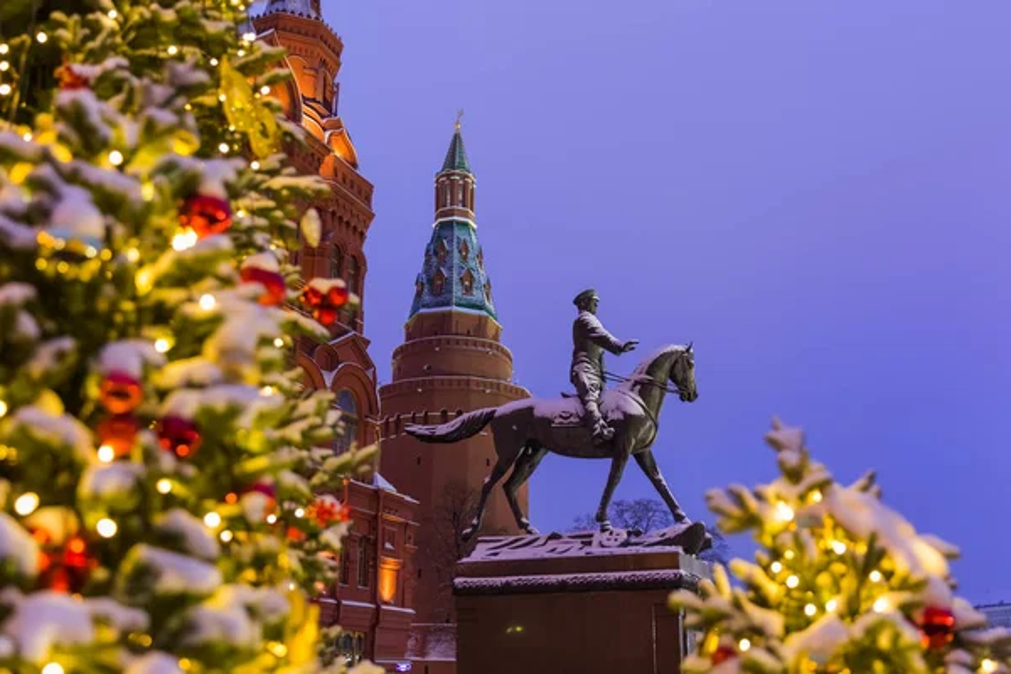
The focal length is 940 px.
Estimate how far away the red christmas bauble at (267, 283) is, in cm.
456.6
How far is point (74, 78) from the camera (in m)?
4.459
